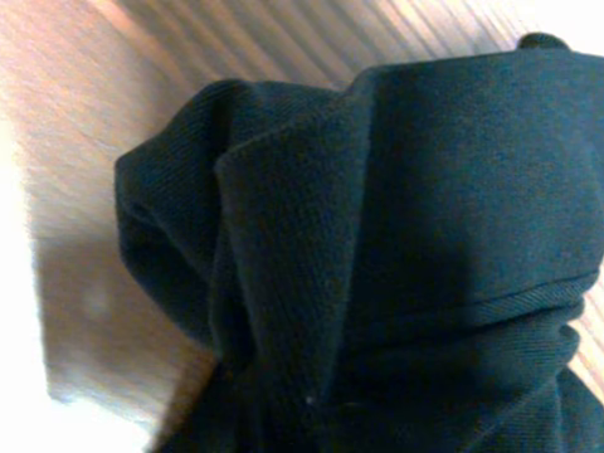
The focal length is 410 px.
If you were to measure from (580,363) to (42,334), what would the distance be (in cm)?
22.0

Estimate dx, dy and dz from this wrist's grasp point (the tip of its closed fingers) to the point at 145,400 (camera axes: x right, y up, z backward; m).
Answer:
(-0.037, -0.015, -0.018)

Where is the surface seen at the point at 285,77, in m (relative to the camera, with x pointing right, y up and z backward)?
(-0.006, 0.047, -0.130)

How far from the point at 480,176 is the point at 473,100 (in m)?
0.018

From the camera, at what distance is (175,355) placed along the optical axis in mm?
116

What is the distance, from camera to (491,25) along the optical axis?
6.60 inches

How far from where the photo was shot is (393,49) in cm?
14.7

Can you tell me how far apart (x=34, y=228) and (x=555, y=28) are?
215 mm

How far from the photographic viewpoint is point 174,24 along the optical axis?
115 millimetres

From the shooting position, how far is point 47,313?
0.333ft

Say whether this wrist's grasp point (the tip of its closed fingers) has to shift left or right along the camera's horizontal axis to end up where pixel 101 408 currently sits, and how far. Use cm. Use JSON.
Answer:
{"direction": "left", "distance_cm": 4.8}

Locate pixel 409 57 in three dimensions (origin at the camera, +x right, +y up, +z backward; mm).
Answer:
(39, 61, -151)

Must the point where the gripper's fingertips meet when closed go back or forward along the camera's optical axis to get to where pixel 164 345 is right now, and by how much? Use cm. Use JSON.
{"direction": "forward", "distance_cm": 2.0}

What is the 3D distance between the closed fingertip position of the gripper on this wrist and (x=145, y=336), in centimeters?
4.1

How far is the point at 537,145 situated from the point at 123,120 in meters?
0.109

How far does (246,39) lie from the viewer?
0.407 feet

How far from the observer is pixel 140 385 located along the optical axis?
4.41 inches

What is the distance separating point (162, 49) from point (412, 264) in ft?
0.293

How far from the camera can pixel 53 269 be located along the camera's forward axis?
0.102 meters

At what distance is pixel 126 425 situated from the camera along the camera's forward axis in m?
0.110

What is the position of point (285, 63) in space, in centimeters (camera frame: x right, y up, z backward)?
(-0.6, 5.2, -13.0)
